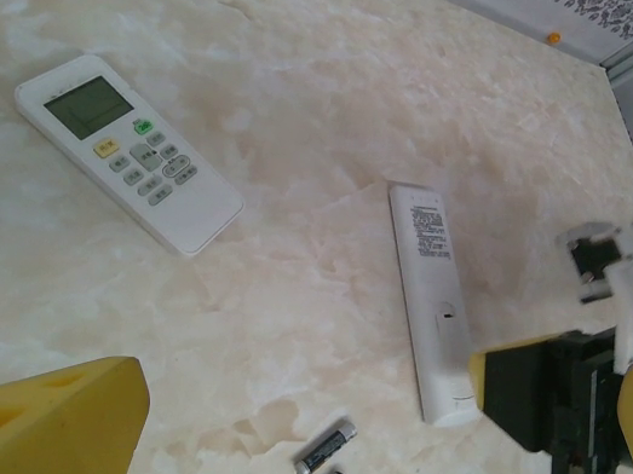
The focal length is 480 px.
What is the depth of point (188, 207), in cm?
28.3
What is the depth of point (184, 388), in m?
0.260
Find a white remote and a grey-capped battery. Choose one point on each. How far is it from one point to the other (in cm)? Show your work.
White remote: pixel (87, 110), depth ~ 27.0 cm
Grey-capped battery: pixel (337, 439), depth ~ 28.8 cm
Gap across the image ~ 24.2 cm
Depth gap = 28.8 - 27.0 = 1.8 cm
Distance = sqrt(gap across the image**2 + depth gap**2) = sqrt(24.2**2 + 1.8**2) = 24.3 cm
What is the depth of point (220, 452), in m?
0.258
